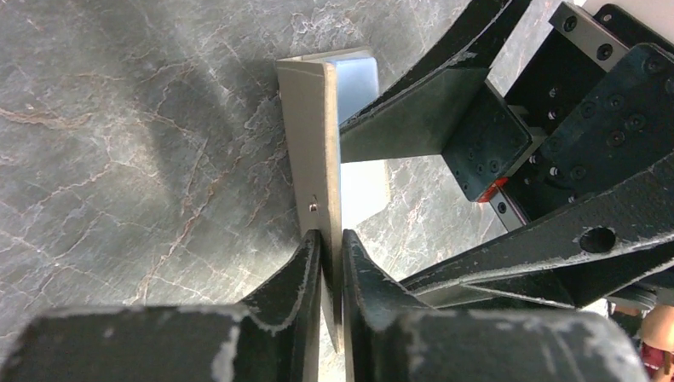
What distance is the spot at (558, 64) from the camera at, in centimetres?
16.0 centimetres.

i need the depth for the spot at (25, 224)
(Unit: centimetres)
12.7 centimetres.

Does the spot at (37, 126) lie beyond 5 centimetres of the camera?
Yep.

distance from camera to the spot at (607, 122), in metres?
0.131 metres.

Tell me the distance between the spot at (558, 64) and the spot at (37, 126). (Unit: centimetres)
20.6 centimetres.

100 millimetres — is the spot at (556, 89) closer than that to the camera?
Nope.

